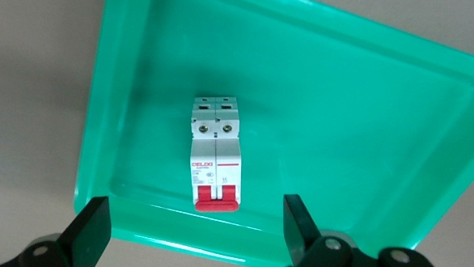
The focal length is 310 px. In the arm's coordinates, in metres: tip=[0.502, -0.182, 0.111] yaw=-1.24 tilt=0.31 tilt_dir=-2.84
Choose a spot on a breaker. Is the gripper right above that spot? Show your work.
Breaker: pixel (216, 163)
Going straight down, the gripper lands at: (202, 126)
Error right in the image ≈ 0.010 m
Error up in the image ≈ -0.017 m
Image right, in the arm's axes = (cos(yaw), sin(yaw)) = (cos(-1.24), sin(-1.24)) = (0.325, -0.946)
Image up, in the arm's axes = (-sin(yaw), cos(yaw)) = (0.946, 0.325)
Move = error right × image right + error up × image up = 0.010 × (0.325, -0.946) + (-0.017) × (0.946, 0.325) = (-0.013, -0.015) m
Target = tip + move = (0.502, -0.182) + (-0.013, -0.015) = (0.489, -0.197) m
Distance to move = √((-0.013)² + (-0.015)²) = 0.01985 m
Lined up (within 0.02 m)? 0.01985 < 0.02, so yes
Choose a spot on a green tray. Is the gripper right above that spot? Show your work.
Green tray: pixel (356, 107)
Going straight down, the gripper lands at: (202, 126)
Error right in the image ≈ 0.133 m
Error up in the image ≈ -0.008 m (as if seen from straight overhead; perspective puts the point's pixel above the landing spot)
Image right, in the arm's axes = (cos(yaw), sin(yaw)) = (cos(-1.24), sin(-1.24)) = (0.325, -0.946)
Image up, in the arm's axes = (-sin(yaw), cos(yaw)) = (0.946, 0.325)
Move = error right × image right + error up × image up = 0.133 × (0.325, -0.946) + (-0.008) × (0.946, 0.325) = (0.036, -0.128) m
Target = tip + move = (0.502, -0.182) + (0.036, -0.128) = (0.538, -0.310) m
Distance to move = √(0.036² + (-0.128)²) = 0.133 m
Lined up (within 0.02 m)? 0.133 ≥ 0.02, so no
